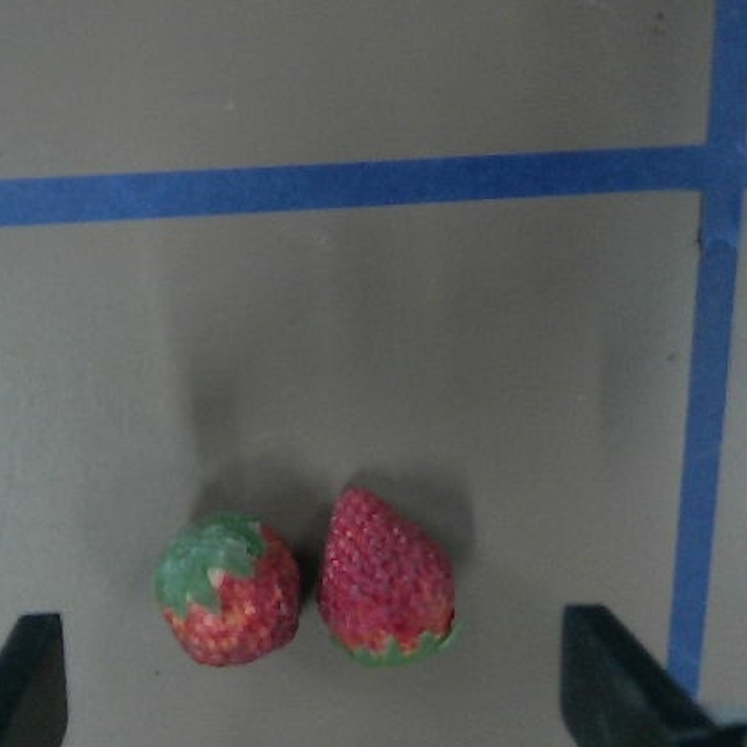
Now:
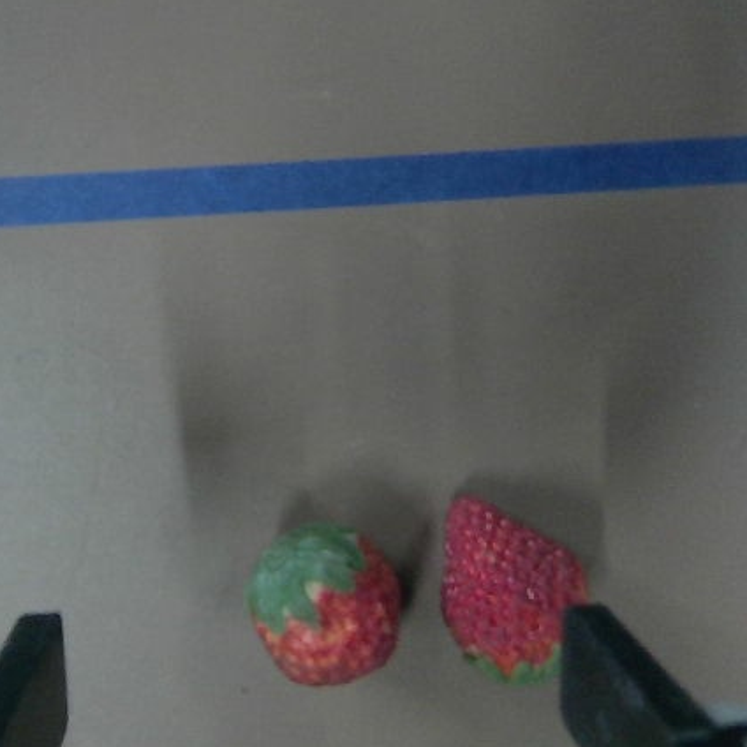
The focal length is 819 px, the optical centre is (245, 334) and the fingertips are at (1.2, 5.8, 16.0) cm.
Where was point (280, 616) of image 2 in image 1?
[183, 601]
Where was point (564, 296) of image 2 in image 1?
[455, 298]
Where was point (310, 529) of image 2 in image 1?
[215, 518]
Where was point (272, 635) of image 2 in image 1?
[177, 619]
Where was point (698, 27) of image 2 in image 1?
[579, 47]
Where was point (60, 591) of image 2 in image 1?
out of view
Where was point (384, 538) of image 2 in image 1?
[286, 526]
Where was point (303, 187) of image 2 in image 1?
[210, 194]
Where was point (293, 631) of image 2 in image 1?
[195, 615]
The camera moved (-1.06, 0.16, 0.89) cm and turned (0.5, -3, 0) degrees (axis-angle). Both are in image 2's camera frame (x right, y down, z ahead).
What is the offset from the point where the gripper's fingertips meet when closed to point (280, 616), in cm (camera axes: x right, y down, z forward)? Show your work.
Match in image 1: (183, 601)
Lens distortion: small
Without the rotation = (183, 601) rotated by (-0.5, 3, 0) degrees = (226, 608)
Shift in x = 226 - 280 = -54 px
Pixels from centre = 226 - 245 = -19 px
Depth = (focal length · move right - pixels from centre · move ahead) / shift = (819 · (-1.06) - (-19) · 0.89) / (-54) = (-868.14 - (-16.91)) / (-54) = -851.23 / (-54) = 15.8 cm
Right of the camera = (x - centre x) · depth / focal length = (280 - 245) · 15.8 / 819 = 0.7 cm
Down from the camera = (y - centre y) · depth / focal length = (616 - 334) · 15.8 / 819 = 5.4 cm
Offset = (right, down, depth) - fingertips = (0.7, 5.4, 15.8) - (1.2, 5.8, 16.0) = (-0.5, -0.4, -0.2) cm
Would the fingertips close on that exact spot? yes
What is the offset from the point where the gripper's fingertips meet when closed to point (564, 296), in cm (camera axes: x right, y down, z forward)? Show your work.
Match in image 1: (455, 298)
Lens distortion: small
Without the rotation = (455, 298) rotated by (-0.5, 3, 0) degrees = (501, 305)
Shift in x = 501 - 564 = -63 px
Pixels from centre = 501 - 245 = 256 px
Depth = (focal length · move right - pixels from centre · move ahead) / shift = (819 · (-1.06) - 256 · 0.89) / (-63) = (-868.14 - 227.84) / (-63) = -1095.98 / (-63) = 17.4 cm
Right of the camera = (x - centre x) · depth / focal length = (564 - 245) · 17.4 / 819 = 6.8 cm
Down from the camera = (y - centre y) · depth / focal length = (296 - 334) · 17.4 / 819 = -0.8 cm
Offset = (right, down, depth) - fingertips = (6.8, -0.8, 17.4) - (1.2, 5.8, 16.0) = (5.6, -6.6, 1.4) cm
Would the fingertips close on that exact spot? no
